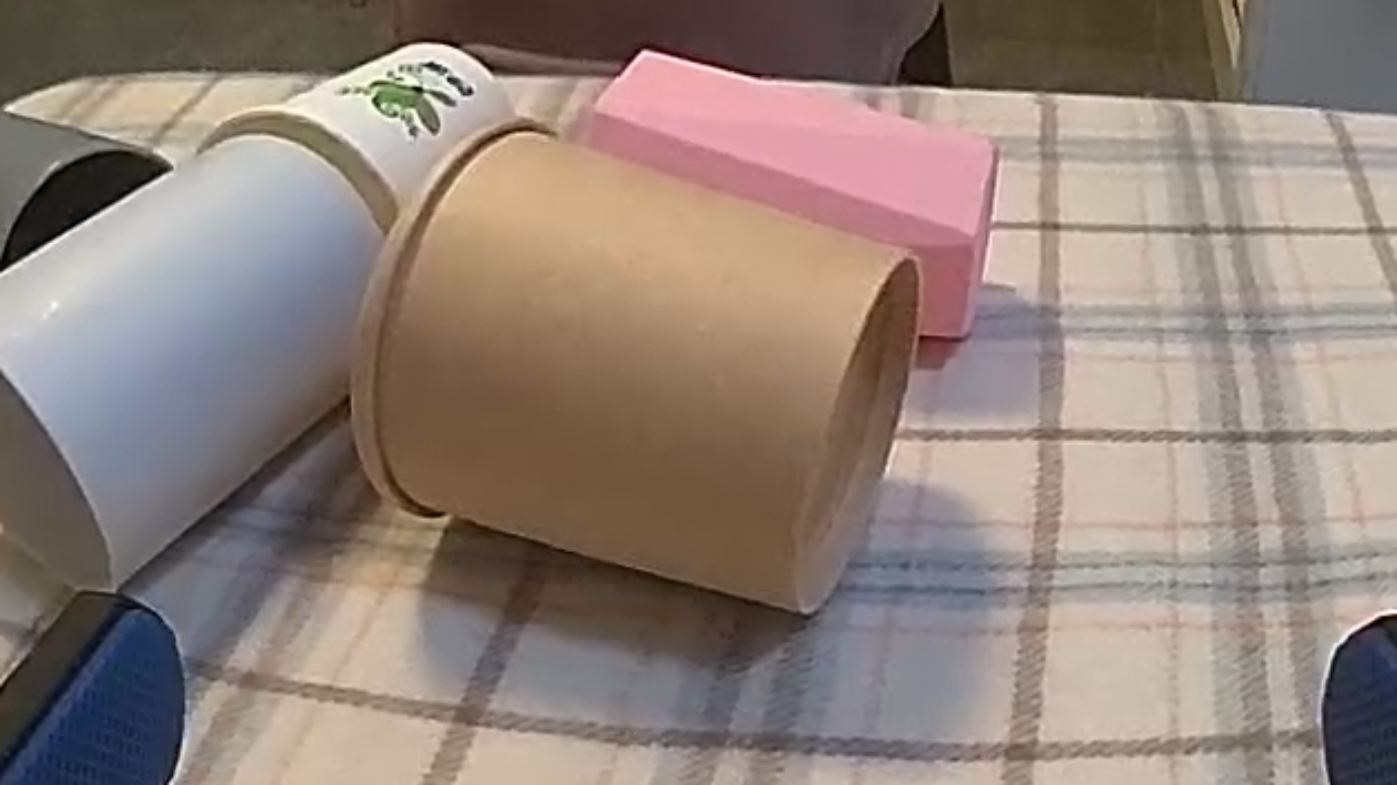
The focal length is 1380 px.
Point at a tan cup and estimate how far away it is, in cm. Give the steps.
Location: (619, 363)
Edge pixels: (580, 552), (679, 183)
Span in the image = √((679 − 580)² + (552 − 183)²) = 382 px
Real span ≈ 7.2 cm
Depth = focal length × real span ÷ span in the image = 1380 × 7.2 ÷ 382 = 26.0 cm
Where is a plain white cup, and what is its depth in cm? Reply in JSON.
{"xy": [112, 383], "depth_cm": 25.3}
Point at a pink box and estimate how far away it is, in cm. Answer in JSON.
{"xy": [804, 152], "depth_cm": 32.8}
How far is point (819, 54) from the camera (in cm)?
78.0
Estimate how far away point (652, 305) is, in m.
0.242
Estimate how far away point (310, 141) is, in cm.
31.8
